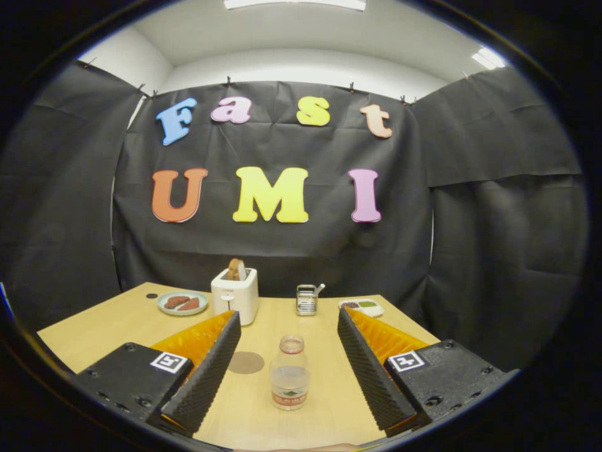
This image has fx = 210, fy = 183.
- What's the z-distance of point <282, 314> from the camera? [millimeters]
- About 621 millimeters.
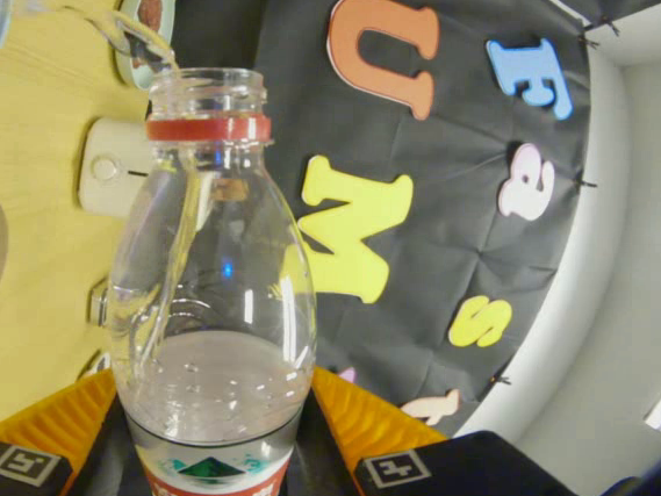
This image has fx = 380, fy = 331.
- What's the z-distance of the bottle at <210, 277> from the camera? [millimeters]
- About 84 millimeters.
